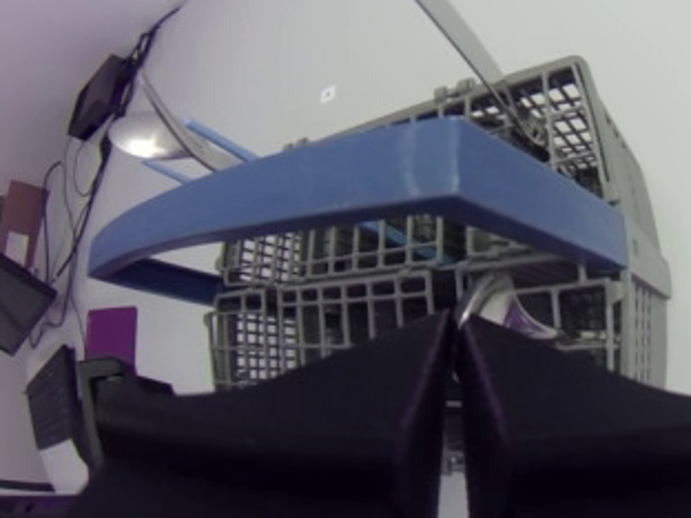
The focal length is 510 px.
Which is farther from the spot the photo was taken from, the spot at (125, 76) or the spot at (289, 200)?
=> I'd go with the spot at (125, 76).
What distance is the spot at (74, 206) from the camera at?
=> Looks like 42.3 in.
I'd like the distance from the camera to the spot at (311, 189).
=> Looks like 4.1 in.
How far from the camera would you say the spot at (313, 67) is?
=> The spot at (313, 67) sits about 19.1 in away.
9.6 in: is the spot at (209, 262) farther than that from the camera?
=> Yep
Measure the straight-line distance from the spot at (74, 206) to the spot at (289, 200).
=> roughly 45.9 in
